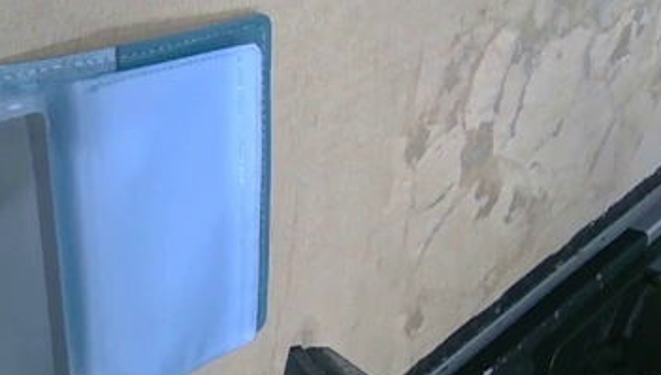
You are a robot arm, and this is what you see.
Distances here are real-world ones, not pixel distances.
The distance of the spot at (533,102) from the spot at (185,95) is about 216 mm.
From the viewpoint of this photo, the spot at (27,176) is 175 mm away.
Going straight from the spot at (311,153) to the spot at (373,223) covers 52 mm.
